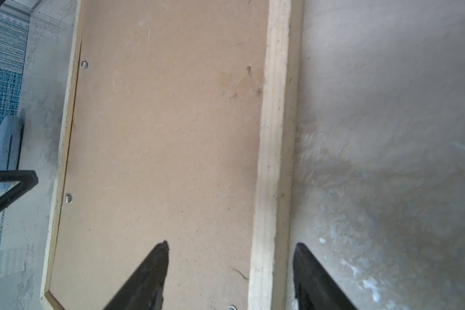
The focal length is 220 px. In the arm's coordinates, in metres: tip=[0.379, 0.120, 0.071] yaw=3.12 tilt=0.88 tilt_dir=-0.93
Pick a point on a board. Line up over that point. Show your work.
Board: at (167, 110)
Spot straight below the gripper: (270, 237)
Error right in the picture ≈ -0.099 m
Error up in the picture ≈ 0.089 m
Picture right, in the arm's axes = (cos(yaw), sin(yaw)) = (cos(3.12), sin(3.12)) = (-1.000, 0.022)
Picture up, in the arm's axes = (-sin(yaw), cos(yaw)) = (-0.022, -1.000)
Move = error right × picture right + error up × picture up = -0.099 × (-1.000, 0.022) + 0.089 × (-0.022, -1.000) = (0.097, -0.091) m
Goal = tip + move = (0.379, 0.120) + (0.097, -0.091) = (0.476, 0.029) m
Length of the move = √(0.097² + (-0.091)²) = 0.133 m
Already lined up (within 0.02 m)? 0.133 ≥ 0.02, so no
